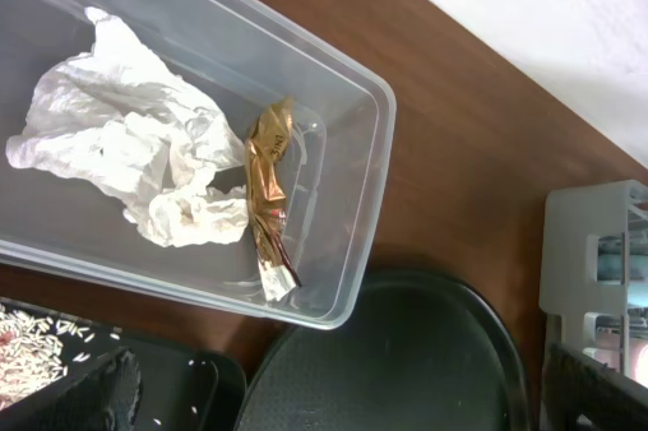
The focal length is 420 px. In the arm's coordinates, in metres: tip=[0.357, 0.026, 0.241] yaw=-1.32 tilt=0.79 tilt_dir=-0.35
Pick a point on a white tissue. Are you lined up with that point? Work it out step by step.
White tissue: pixel (120, 120)
Where the gripper would land, going straight down: (173, 314)
Offset right in the image ≈ -0.049 m
Offset up in the image ≈ 0.124 m
Image right, in the arm's axes = (cos(yaw), sin(yaw)) = (cos(-1.32), sin(-1.32)) = (0.248, -0.969)
Image up, in the arm's axes = (-sin(yaw), cos(yaw)) = (0.969, 0.248)
Move = offset right · image right + offset up · image up = -0.049 · (0.248, -0.969) + 0.124 · (0.969, 0.248) = (0.108, 0.078) m
Target = tip + move = (0.357, 0.026) + (0.108, 0.078) = (0.465, 0.104) m
Length of the move = √(0.108² + 0.078²) = 0.133 m
Lined up (within 0.02 m)? 0.133 ≥ 0.02, so no
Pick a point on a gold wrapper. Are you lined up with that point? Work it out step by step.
Gold wrapper: pixel (271, 133)
Where the gripper would land, going straight down: (173, 314)
Offset right in the image ≈ 0.057 m
Offset up in the image ≈ 0.141 m
Image right, in the arm's axes = (cos(yaw), sin(yaw)) = (cos(-1.32), sin(-1.32)) = (0.248, -0.969)
Image up, in the arm's axes = (-sin(yaw), cos(yaw)) = (0.969, 0.248)
Move = offset right · image right + offset up · image up = 0.057 · (0.248, -0.969) + 0.141 · (0.969, 0.248) = (0.151, -0.020) m
Target = tip + move = (0.357, 0.026) + (0.151, -0.020) = (0.508, 0.006) m
Length of the move = √(0.151² + (-0.020)²) = 0.152 m
Lined up (within 0.02 m)? 0.152 ≥ 0.02, so no
